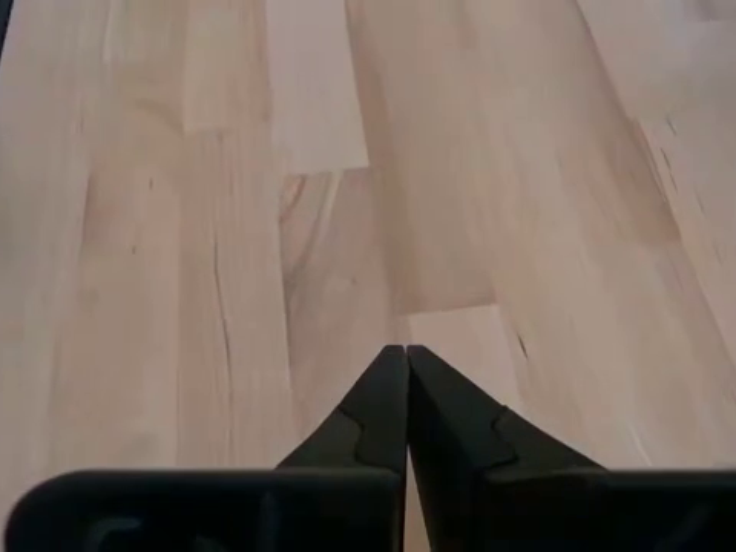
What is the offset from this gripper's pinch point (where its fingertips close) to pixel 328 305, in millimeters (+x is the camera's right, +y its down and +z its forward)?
(-27, -6, 108)

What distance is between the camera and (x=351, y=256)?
228 millimetres

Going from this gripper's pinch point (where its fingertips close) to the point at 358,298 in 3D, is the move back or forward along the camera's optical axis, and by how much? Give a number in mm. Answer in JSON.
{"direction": "forward", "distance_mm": 110}

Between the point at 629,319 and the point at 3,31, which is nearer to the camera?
the point at 629,319

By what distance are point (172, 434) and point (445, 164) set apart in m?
0.174

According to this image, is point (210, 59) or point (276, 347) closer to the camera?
point (276, 347)

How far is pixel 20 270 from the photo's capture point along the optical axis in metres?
0.223

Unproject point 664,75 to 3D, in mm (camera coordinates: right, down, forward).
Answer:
(164, -111, 275)

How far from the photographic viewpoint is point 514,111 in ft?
0.864

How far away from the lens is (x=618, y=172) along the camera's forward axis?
0.814 ft

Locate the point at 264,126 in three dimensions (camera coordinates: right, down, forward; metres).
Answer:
(-0.054, -0.077, 0.258)

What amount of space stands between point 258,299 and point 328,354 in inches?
1.59

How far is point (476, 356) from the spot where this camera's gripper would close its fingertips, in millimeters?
107

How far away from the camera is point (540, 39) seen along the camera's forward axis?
0.938 feet

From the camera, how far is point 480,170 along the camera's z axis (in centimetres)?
24.7

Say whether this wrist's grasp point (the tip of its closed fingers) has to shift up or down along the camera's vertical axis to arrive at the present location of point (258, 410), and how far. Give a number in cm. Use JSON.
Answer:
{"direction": "down", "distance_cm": 3.4}

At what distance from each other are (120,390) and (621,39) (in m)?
0.320

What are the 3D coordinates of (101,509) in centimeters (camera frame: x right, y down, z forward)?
(-1.9, 1.7, 3.5)

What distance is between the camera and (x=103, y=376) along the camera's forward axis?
204 mm

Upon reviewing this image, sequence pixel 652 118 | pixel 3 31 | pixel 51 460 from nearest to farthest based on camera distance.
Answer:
pixel 51 460
pixel 652 118
pixel 3 31

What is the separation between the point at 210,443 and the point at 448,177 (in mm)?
162

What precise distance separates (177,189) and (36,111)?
96 mm

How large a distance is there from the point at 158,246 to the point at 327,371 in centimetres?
9.9

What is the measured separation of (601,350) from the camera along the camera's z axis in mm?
210

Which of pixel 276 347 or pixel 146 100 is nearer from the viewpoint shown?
pixel 276 347

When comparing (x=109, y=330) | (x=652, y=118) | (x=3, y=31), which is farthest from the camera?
(x=3, y=31)

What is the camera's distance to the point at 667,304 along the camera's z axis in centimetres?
21.9
